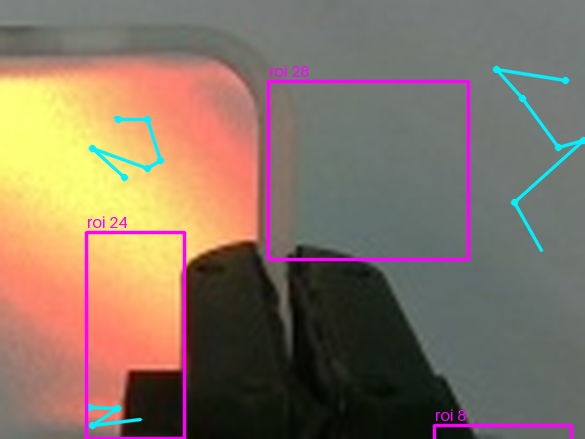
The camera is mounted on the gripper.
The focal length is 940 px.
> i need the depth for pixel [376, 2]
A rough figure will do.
19cm
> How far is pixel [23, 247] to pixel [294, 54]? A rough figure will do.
10cm
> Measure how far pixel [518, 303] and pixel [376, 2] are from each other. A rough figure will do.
6cm
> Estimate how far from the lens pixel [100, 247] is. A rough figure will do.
10cm
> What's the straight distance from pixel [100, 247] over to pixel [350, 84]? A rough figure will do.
10cm
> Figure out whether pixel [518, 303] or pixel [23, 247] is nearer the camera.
pixel [23, 247]
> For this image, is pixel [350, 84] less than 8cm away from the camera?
no
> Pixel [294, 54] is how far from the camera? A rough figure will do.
19cm
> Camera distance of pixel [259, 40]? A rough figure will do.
19cm
